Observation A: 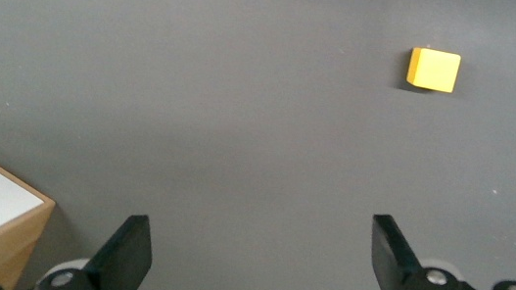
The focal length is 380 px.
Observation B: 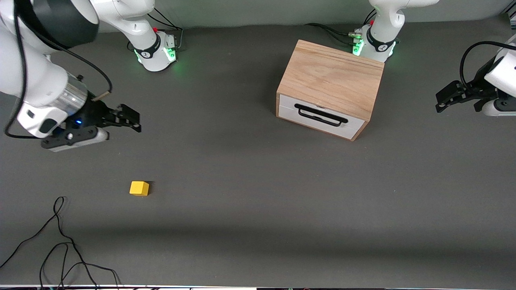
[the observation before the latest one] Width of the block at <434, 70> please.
6.3 cm.
